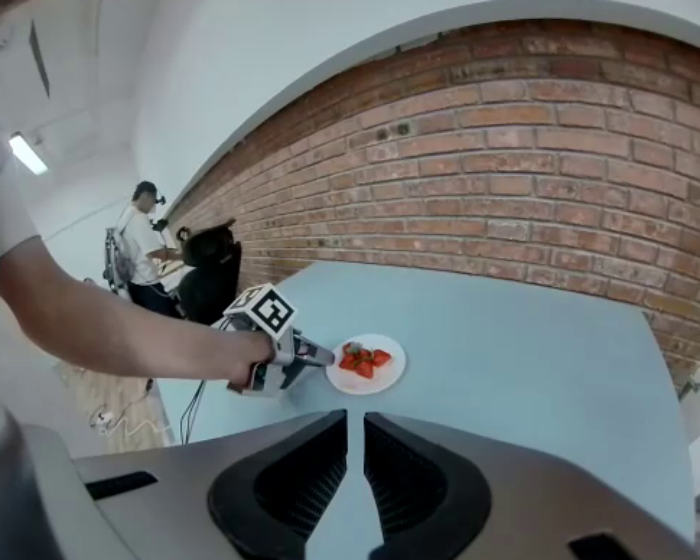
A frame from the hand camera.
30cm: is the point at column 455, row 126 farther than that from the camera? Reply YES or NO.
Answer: YES
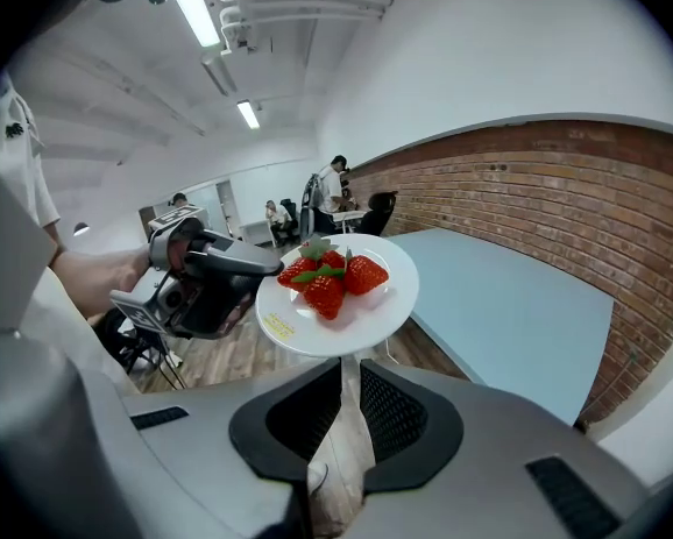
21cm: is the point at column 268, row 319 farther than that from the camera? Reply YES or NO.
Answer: NO
